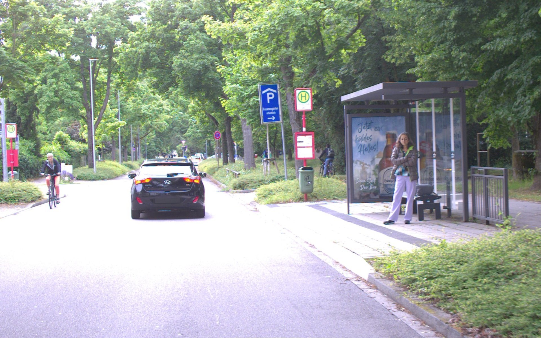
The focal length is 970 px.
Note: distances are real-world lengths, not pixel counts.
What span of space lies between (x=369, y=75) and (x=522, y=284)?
30088 millimetres

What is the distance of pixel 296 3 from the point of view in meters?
26.6

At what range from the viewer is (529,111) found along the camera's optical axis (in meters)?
24.8

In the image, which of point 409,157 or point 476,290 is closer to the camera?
point 476,290

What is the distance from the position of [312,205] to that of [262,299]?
46.3 feet

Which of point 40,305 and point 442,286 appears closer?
point 442,286

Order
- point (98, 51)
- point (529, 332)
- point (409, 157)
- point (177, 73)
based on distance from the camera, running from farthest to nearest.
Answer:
1. point (98, 51)
2. point (177, 73)
3. point (409, 157)
4. point (529, 332)

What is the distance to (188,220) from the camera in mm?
22274

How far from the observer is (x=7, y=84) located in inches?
1382

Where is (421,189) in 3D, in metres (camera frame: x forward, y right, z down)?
(17.09, 2.70, 0.42)

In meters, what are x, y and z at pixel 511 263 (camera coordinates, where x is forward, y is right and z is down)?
(8.15, 2.05, 0.82)

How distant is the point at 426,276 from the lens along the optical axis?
962 cm

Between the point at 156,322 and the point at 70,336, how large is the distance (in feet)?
2.90

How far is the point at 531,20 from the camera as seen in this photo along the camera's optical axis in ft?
76.1

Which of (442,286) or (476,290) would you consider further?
(442,286)

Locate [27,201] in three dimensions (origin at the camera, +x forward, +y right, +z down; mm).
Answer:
(32354, -8079, 1189)

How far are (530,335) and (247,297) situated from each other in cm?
405

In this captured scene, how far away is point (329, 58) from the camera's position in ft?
94.4

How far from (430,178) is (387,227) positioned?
13.4 ft

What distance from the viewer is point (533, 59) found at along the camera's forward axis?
24718 millimetres

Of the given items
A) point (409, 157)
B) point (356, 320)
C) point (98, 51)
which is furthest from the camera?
point (98, 51)

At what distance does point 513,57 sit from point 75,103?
145 feet

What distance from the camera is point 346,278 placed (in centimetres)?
1174
